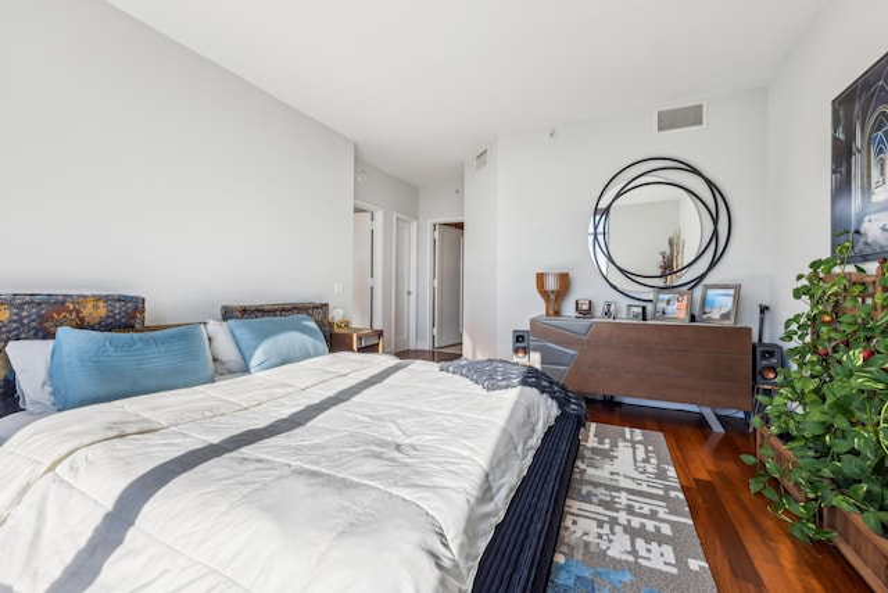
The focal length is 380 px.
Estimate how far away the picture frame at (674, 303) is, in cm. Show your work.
Opposite edges: (652, 305), (691, 305)
Physical size ≈ 33.0 cm
Size in the image = 691 - 652 = 39 px
Distance = focal length × physical size / size in the image = 380 × 33.0 / 39 = 321.5 cm
